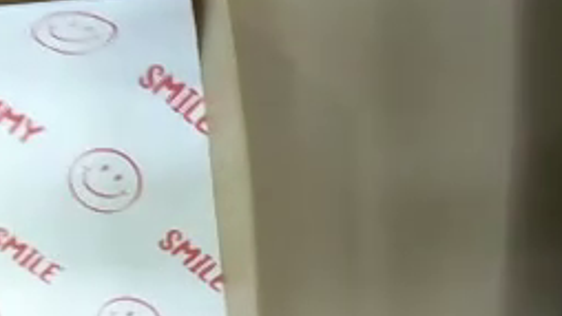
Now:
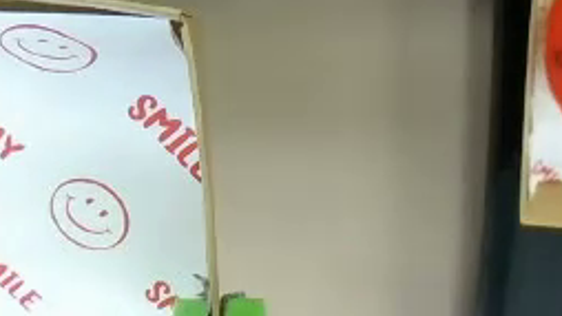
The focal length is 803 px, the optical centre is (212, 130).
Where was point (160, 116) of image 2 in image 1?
moved
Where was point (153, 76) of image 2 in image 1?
moved
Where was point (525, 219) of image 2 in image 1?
out of view
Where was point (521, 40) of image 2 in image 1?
out of view
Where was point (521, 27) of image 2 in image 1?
out of view
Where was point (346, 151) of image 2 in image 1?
out of view
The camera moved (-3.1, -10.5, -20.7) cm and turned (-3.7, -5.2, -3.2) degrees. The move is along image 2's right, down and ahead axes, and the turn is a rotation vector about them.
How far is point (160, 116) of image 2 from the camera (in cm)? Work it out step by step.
In image 1: it moved, so can't triangulate
Depth ≈ 13.8 cm
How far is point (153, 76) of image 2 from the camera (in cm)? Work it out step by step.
In image 1: it moved, so can't triangulate
Depth ≈ 13.4 cm
